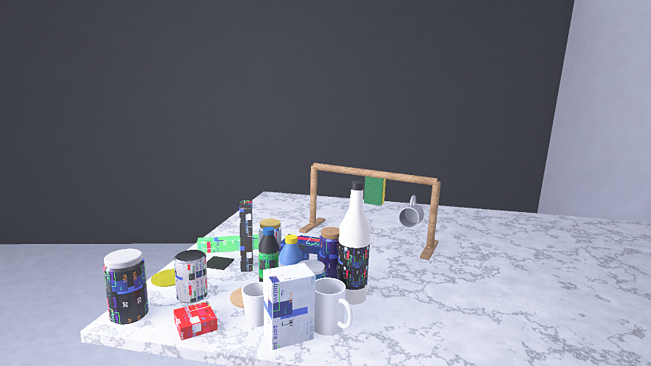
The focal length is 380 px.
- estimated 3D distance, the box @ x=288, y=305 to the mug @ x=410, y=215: 67.5 cm.
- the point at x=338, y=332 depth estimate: 81.9 cm.
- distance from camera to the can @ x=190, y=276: 89.4 cm.
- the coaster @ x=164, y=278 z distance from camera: 101.8 cm.
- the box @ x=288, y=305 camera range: 75.1 cm.
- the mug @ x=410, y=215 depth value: 130.3 cm.
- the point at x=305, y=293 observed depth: 76.1 cm.
